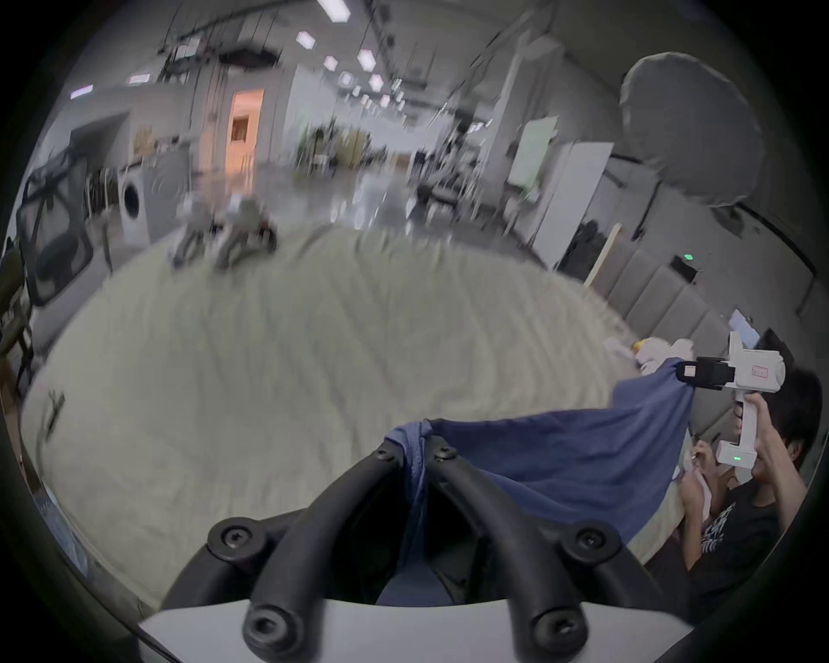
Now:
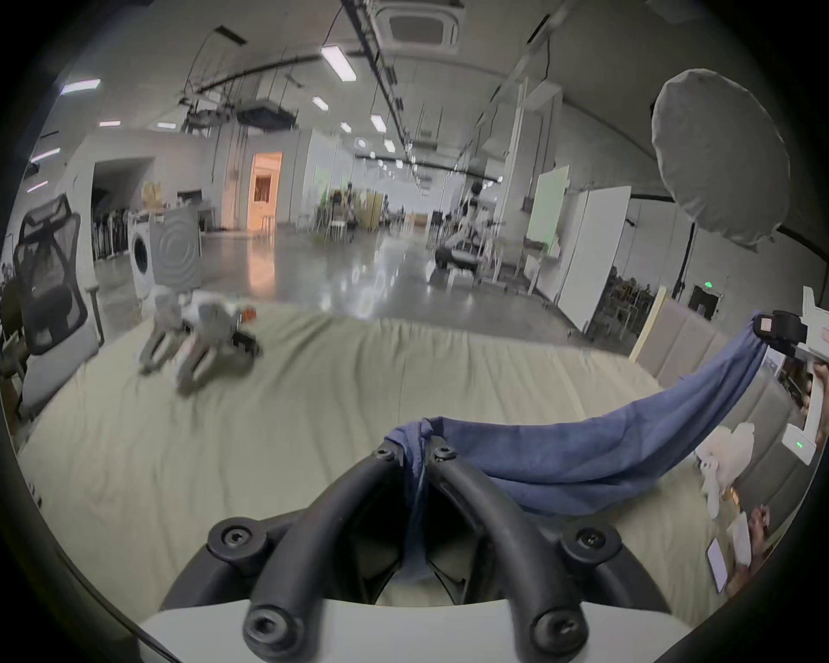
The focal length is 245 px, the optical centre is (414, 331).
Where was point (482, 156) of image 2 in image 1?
[472, 98]
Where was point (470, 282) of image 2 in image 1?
[449, 218]
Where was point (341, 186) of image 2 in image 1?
[323, 123]
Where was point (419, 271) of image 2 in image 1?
[399, 207]
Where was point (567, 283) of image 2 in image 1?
[542, 226]
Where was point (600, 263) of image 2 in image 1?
[574, 208]
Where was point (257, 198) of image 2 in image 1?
[234, 139]
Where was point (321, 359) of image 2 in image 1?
[329, 243]
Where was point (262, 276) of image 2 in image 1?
hidden
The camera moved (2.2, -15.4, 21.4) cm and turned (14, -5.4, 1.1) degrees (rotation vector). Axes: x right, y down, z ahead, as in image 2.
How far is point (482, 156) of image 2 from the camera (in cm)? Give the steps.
Match in image 1: (472, 98)
Lens distortion: too large to triangulate
Depth ≈ 567.2 cm
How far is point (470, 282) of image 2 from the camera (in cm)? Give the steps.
Match in image 1: (449, 218)
Lens distortion: too large to triangulate
Depth ≈ 321.7 cm
